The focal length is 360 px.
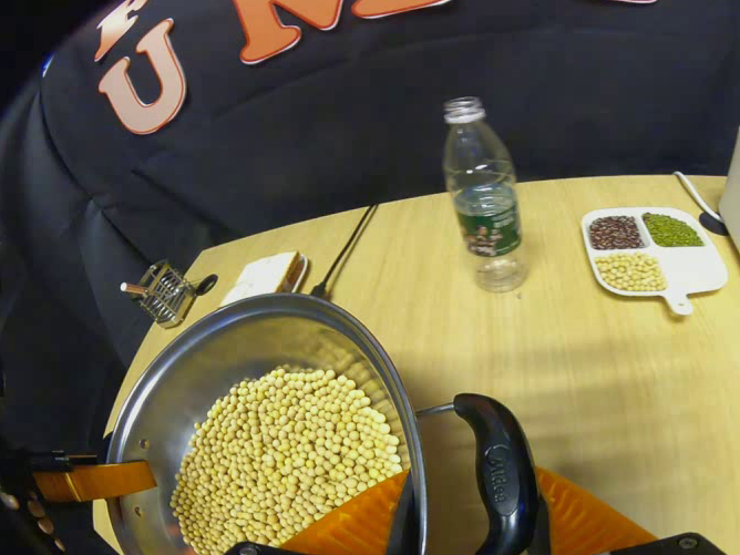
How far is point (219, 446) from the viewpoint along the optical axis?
0.744 ft

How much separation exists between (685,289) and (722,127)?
435mm

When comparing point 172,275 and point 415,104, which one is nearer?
point 415,104

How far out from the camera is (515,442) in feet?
0.31

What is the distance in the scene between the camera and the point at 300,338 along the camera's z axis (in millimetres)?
235

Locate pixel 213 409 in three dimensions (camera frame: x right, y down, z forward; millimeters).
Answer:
(-139, 117, 260)

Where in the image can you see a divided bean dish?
[653,247]

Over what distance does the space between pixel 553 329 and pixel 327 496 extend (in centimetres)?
26.1

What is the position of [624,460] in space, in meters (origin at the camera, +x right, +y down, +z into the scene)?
(0.184, 0.155, 0.181)

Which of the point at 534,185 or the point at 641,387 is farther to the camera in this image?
the point at 534,185

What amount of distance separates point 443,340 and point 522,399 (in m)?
0.11

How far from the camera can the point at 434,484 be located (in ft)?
0.74

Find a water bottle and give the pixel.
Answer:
(483, 197)

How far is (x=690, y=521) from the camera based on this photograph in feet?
0.37

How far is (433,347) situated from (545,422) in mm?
143

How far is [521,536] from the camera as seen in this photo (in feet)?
0.23

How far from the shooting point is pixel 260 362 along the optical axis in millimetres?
261

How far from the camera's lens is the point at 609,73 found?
0.36 m

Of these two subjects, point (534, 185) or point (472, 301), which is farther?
point (534, 185)
